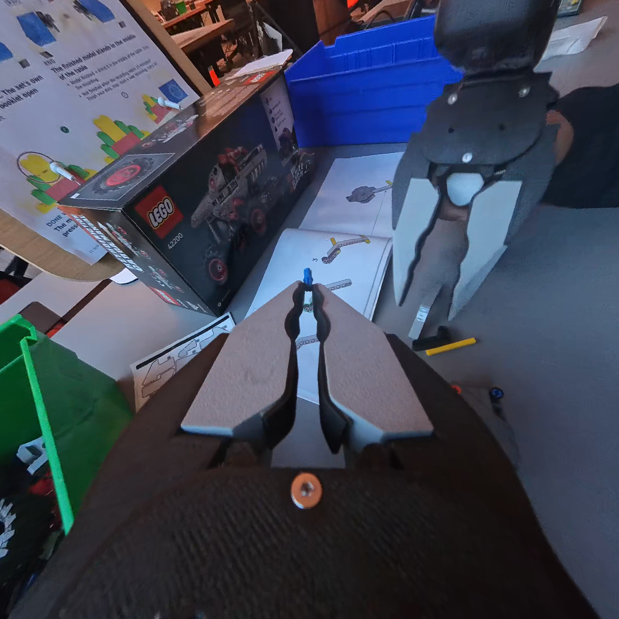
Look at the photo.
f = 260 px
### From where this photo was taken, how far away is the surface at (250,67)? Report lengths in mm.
About 336 mm.

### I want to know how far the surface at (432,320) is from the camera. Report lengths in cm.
About 23.3 cm.

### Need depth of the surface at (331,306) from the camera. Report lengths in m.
About 0.110 m.

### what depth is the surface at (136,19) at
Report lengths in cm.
About 32.7 cm.

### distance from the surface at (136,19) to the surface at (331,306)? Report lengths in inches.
About 18.9 in.

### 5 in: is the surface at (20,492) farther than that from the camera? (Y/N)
Y.

